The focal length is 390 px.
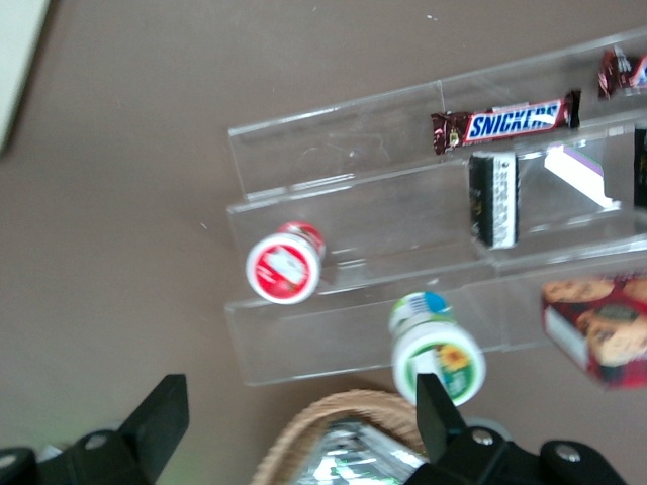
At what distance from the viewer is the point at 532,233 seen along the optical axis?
1.342 ft

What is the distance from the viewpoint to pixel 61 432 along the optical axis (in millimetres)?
566

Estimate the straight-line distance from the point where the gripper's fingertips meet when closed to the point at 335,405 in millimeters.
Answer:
345

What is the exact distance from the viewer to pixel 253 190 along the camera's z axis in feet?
1.530

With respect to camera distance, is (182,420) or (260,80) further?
(260,80)

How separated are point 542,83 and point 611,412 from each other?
16.35 inches

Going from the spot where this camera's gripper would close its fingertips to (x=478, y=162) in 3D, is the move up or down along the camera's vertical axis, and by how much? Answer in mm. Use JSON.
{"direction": "up", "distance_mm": 121}

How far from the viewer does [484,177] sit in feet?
1.020

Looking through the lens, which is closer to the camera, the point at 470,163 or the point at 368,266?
the point at 470,163

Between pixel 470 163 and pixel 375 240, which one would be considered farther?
pixel 375 240

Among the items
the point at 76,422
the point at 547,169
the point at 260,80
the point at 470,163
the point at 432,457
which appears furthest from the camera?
the point at 76,422

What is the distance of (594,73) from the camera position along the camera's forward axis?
0.407 meters

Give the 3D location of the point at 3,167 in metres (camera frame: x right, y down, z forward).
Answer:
(-0.410, -0.096, 0.487)

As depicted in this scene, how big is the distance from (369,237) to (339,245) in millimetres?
37

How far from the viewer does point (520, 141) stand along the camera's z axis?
401 mm

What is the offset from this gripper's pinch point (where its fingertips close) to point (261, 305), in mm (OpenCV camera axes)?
(-48, 1, 182)

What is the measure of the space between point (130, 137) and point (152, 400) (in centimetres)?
43.0

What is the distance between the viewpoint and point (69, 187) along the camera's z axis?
1.593 ft

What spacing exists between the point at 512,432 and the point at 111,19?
0.704 meters

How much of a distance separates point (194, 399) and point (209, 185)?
0.297 m

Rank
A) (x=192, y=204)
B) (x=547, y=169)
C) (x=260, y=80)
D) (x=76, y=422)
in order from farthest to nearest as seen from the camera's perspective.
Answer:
(x=76, y=422)
(x=192, y=204)
(x=260, y=80)
(x=547, y=169)

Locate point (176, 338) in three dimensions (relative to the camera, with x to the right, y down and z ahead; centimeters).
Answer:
(-20.2, 12.8, 51.7)

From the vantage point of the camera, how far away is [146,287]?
0.505 m

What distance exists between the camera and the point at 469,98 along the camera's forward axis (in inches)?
16.67

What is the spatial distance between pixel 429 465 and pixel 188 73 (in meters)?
0.473

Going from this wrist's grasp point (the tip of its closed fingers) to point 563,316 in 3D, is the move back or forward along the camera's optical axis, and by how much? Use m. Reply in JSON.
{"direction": "forward", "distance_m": 0.121}

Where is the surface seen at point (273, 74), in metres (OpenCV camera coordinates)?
(-0.062, -0.190, 0.436)
